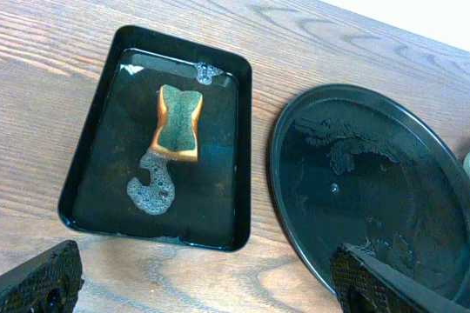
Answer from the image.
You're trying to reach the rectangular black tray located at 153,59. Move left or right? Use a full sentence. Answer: To bring the tool in line with the rectangular black tray located at 153,59, nudge it left.
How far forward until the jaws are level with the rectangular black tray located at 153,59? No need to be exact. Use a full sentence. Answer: Projected onto the approach axis, the distance from the fingertips to the rectangular black tray located at 153,59 comes to 0.34 meters.
